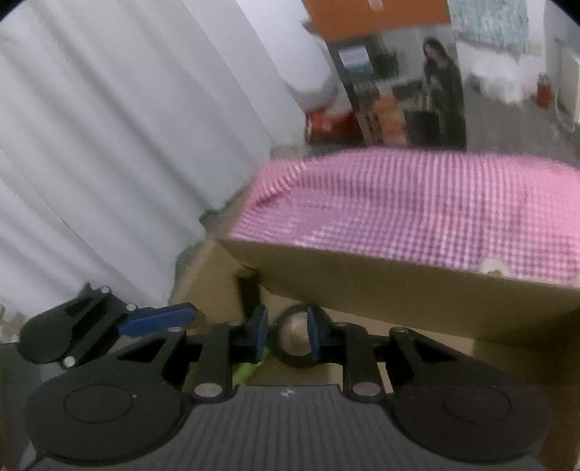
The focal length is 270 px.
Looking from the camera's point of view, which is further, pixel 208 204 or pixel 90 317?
pixel 208 204

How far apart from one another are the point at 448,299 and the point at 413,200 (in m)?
0.167

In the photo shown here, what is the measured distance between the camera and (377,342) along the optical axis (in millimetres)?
87

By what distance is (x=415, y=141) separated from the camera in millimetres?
898

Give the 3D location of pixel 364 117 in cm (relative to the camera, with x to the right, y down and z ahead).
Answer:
(28.0, -48.8, 90.4)

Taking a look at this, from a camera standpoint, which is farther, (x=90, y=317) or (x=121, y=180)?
(x=121, y=180)

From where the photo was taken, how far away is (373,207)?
31.6 centimetres

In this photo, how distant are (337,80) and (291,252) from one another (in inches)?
58.73

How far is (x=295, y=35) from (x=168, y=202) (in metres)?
1.004

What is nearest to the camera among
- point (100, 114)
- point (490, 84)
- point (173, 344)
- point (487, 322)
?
point (173, 344)

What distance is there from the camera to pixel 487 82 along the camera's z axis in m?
0.902

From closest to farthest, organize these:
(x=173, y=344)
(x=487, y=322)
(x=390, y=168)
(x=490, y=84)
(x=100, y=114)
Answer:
(x=173, y=344) < (x=487, y=322) < (x=390, y=168) < (x=100, y=114) < (x=490, y=84)

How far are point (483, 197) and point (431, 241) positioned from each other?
8.2 centimetres

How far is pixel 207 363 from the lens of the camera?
2.64 inches

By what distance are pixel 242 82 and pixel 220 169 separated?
44.2cm

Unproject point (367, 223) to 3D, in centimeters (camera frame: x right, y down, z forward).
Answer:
(9.0, -2.7, 30.7)

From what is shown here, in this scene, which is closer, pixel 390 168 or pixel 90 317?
pixel 90 317

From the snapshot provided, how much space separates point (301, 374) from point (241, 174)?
3.774ft

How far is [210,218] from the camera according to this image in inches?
49.22

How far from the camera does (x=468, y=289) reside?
132mm

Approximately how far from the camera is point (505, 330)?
14.2 cm

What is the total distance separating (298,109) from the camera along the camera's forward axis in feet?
3.778

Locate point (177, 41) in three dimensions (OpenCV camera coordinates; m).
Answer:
(-0.476, -0.868, 0.820)
